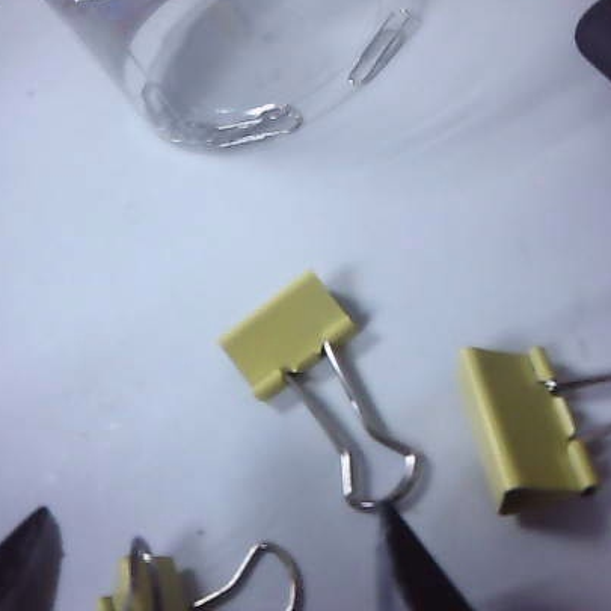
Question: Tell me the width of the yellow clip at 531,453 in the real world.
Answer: Approximately 0.6in

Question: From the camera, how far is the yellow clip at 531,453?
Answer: Approximately 4.3in

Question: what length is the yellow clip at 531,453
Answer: Approximately 1.0in

